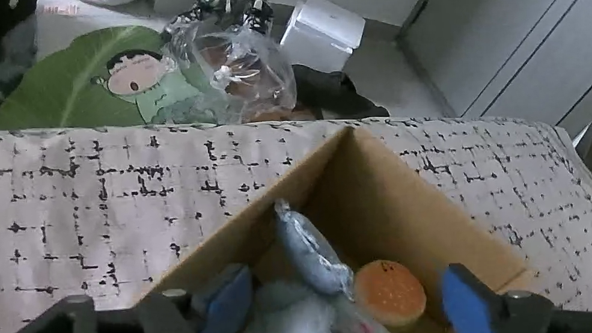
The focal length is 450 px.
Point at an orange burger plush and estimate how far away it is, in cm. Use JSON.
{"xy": [390, 295], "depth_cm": 27.7}
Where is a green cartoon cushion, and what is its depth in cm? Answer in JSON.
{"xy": [101, 83], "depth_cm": 89.2}
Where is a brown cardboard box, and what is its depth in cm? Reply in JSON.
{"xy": [389, 186], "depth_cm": 28.4}
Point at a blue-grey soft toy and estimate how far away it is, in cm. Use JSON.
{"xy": [308, 252], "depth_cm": 22.1}
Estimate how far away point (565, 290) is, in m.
0.408
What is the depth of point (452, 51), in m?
1.460
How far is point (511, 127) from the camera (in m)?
0.573
